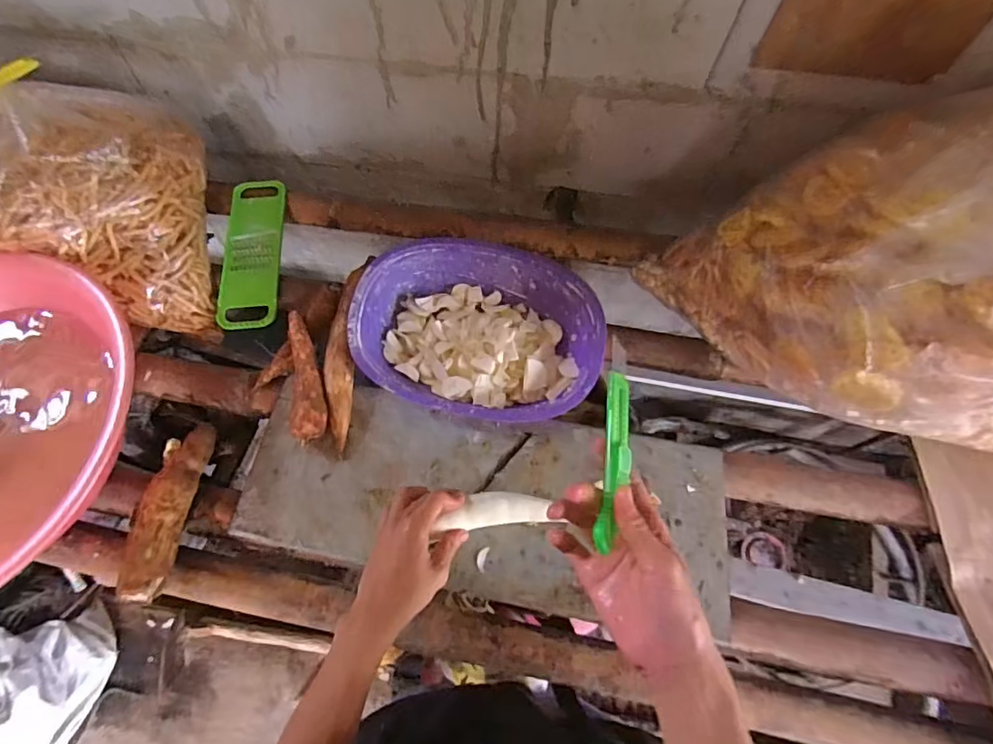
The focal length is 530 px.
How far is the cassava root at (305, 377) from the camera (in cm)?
65.2
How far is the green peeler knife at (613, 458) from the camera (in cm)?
42.7
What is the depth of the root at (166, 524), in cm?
57.8
